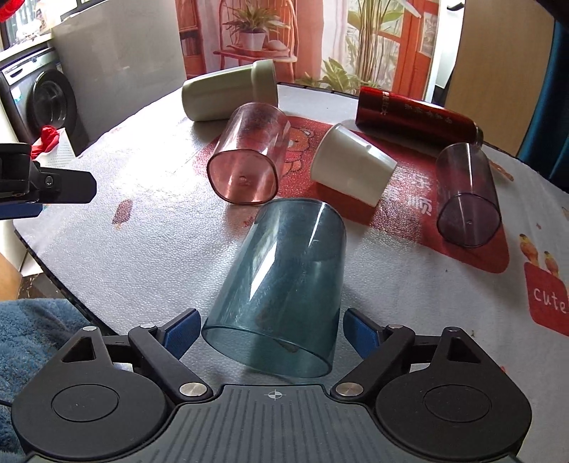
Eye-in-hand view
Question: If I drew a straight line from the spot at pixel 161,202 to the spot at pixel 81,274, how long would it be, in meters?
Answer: 0.109 m.

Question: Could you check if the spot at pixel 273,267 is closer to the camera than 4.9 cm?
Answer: Nope.

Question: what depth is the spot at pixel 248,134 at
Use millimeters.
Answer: 210 mm.

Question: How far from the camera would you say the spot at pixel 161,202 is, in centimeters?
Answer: 25.4 cm.

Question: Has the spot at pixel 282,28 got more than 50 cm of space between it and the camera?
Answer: Yep.

